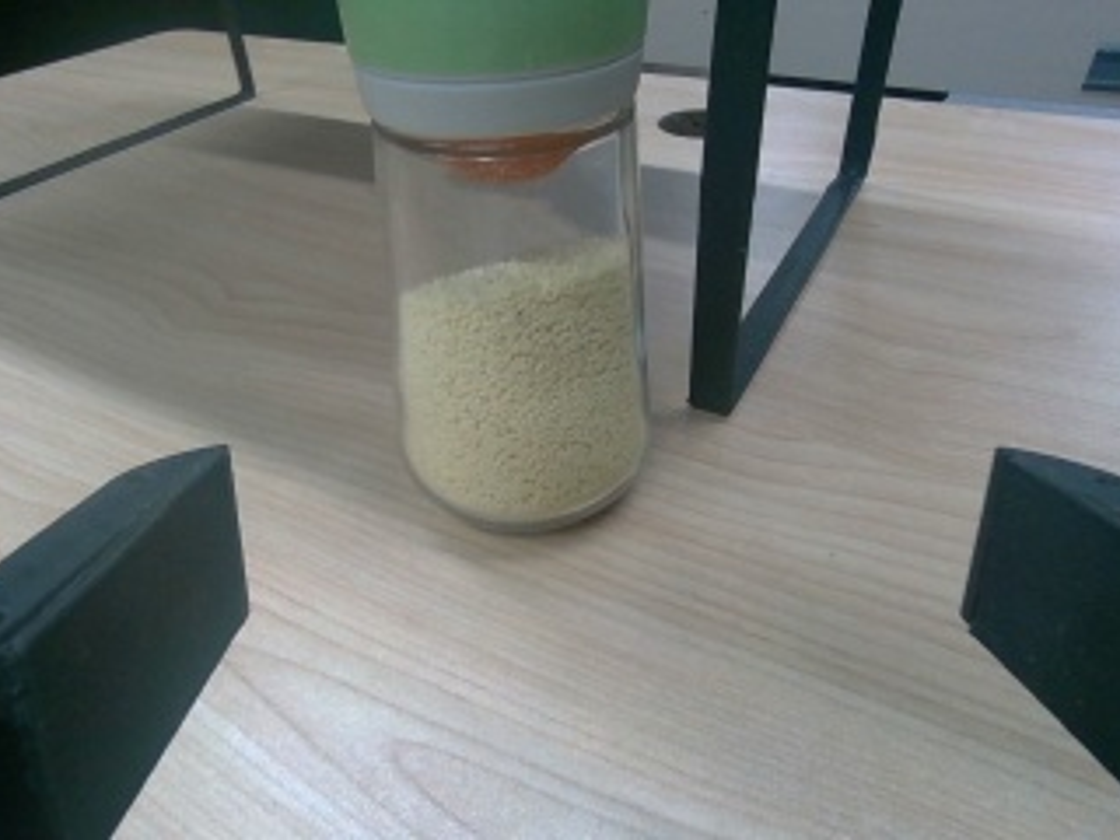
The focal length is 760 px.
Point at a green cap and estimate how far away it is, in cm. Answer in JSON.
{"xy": [498, 40], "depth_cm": 12.1}
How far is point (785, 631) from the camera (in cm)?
16.8
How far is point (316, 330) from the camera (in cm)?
27.4
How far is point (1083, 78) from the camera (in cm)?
114.7
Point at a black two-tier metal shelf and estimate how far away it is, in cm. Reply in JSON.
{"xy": [747, 211], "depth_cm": 18.3}
